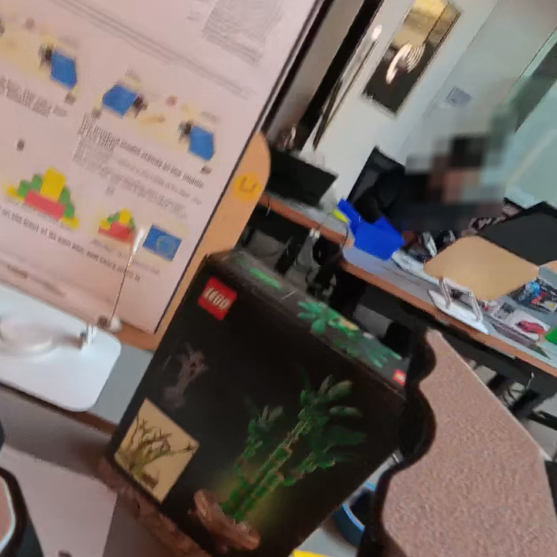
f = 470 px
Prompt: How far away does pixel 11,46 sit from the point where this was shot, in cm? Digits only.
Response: 40.8

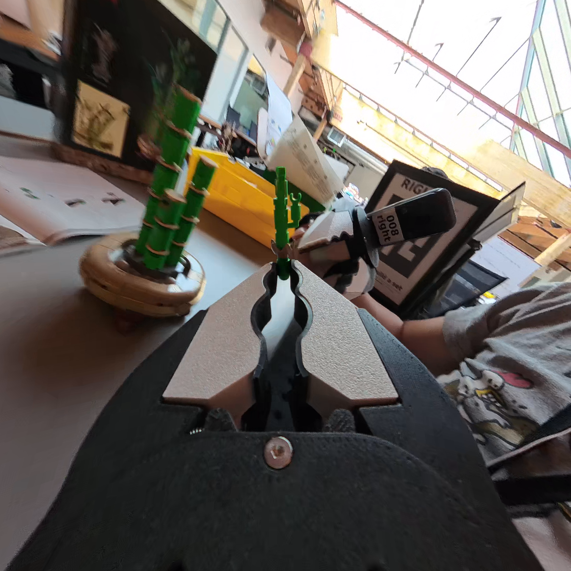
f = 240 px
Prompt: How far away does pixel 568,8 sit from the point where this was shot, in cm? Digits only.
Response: 392.0

